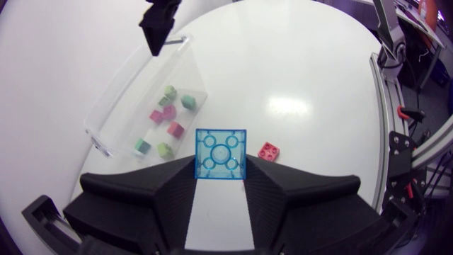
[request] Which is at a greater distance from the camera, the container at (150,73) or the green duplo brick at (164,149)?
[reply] The container
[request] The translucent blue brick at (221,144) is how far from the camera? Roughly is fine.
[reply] 4 inches
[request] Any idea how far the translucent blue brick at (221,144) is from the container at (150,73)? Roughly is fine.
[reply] 15 inches
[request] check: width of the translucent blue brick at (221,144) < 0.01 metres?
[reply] No
